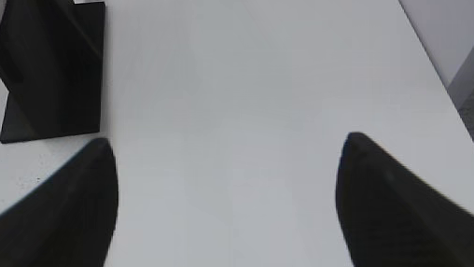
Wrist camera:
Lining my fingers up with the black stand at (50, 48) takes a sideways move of 14.1 centimeters left.
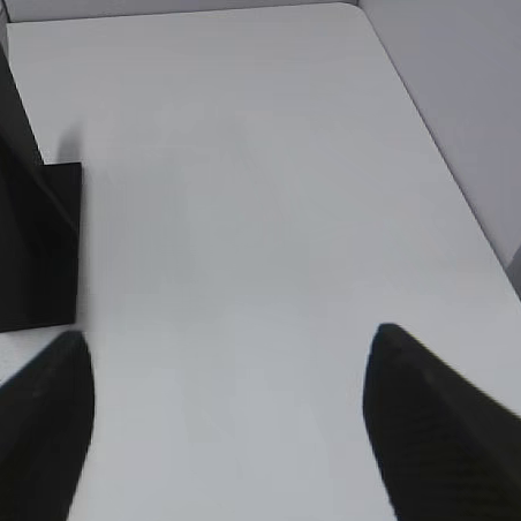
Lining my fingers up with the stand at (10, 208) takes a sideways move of 13.9 centimeters left.
